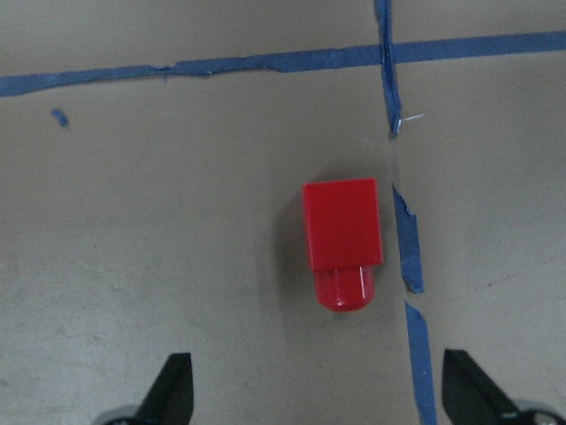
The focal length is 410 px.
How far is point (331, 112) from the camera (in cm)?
20.6
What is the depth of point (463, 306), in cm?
20.8
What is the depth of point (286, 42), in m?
0.206
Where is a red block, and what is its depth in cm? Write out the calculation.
Location: (340, 208)
Opposite edges: (339, 180), (349, 310)
Span in the image = √((349 − 339)² + (310 − 180)²) = 130 px
Real span ≈ 5.7 cm
Depth = focal length × real span / span in the image = 410 × 5.7 / 130 = 18.0 cm
